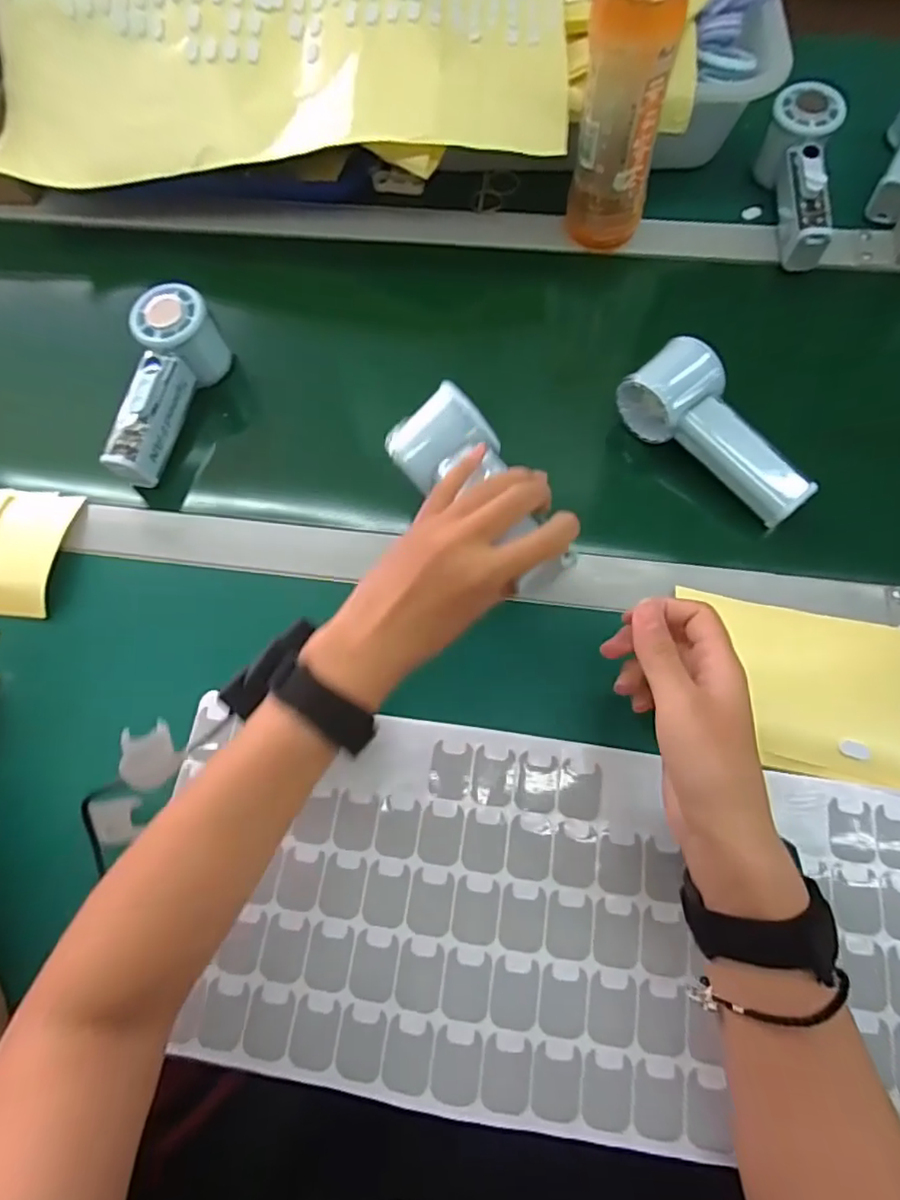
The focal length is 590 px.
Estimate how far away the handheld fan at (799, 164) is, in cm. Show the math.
Edge pixels: (806, 81), (783, 270)
Actual size ≈ 16.8 cm
Size in the image = √((806 − 783)² + (270 − 81)²) = 190 px
Distance from the camera = focal length × actual size / size in the image = 590 × 16.8 / 190 = 52.2 cm
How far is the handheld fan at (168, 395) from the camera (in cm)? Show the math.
Edge pixels: (185, 283), (142, 489)
Actual size ≈ 16.8 cm
Size in the image = √((185 − 142)² + (489 − 283)²) = 210 px
Distance from the camera = focal length × actual size / size in the image = 590 × 16.8 / 210 = 47.2 cm
